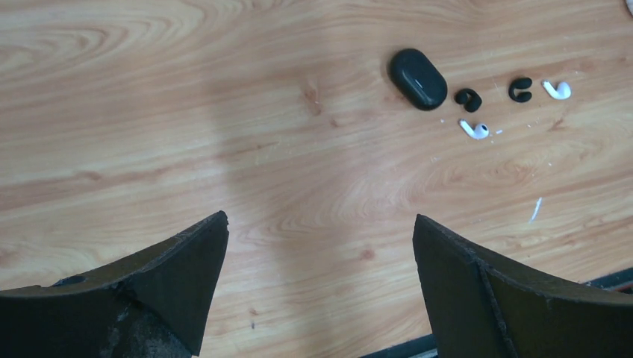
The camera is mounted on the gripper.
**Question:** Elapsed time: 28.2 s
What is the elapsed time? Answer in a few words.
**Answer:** 28.2 s

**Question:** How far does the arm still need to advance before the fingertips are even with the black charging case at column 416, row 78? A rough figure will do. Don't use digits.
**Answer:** nineteen centimetres

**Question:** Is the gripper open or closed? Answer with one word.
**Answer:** Open

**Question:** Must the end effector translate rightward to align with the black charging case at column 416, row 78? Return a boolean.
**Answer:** true

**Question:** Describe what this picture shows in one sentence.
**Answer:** Two dark gripper fingers reach over a light wood-grain surface, with a small black rounded case, two white earbuds and two small black curved pieces lying near the upper right.

